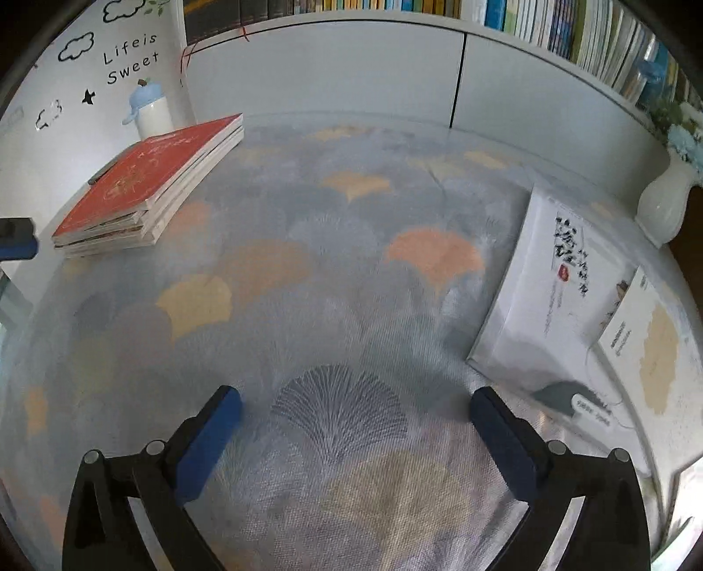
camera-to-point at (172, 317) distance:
126 mm
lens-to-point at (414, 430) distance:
99 mm
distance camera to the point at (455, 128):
320 mm
